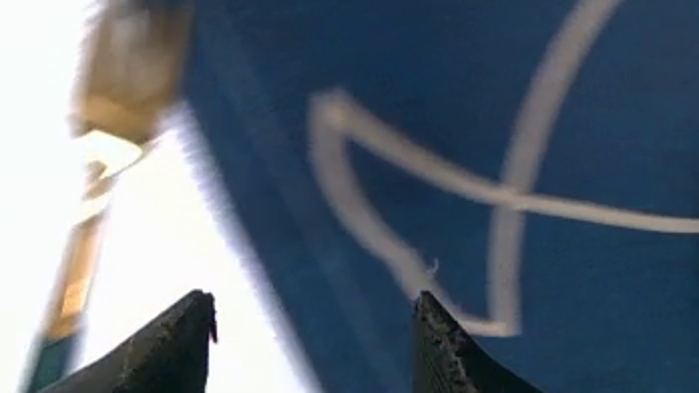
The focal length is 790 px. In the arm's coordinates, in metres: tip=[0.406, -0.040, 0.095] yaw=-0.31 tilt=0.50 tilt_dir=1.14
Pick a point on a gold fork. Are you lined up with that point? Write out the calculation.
Gold fork: at (122, 79)
Where the gripper would land: (300, 170)
Offset right in the image ≈ -0.047 m
Offset up in the image ≈ 0.027 m
Image right, in the arm's axes = (cos(yaw), sin(yaw)) = (cos(-0.31), sin(-0.31)) = (0.952, -0.305)
Image up, in the arm's axes = (-sin(yaw), cos(yaw)) = (0.305, 0.952)
Move = offset right × image right + offset up × image up = -0.047 × (0.952, -0.305) + 0.027 × (0.305, 0.952) = (-0.037, 0.040) m
Target = tip + move = (0.406, -0.040) + (-0.037, 0.040) = (0.369, 0.000) m
Length of the move = √((-0.037)² + 0.040²) = 0.054 m
Lined up (within 0.02 m)? 0.054 ≥ 0.02, so no
